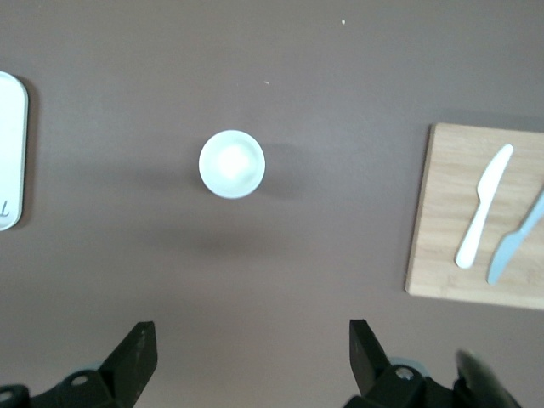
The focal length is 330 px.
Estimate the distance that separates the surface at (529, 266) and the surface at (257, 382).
42.3 centimeters.

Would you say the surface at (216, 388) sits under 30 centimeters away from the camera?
No.

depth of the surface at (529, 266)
44.6 centimeters.

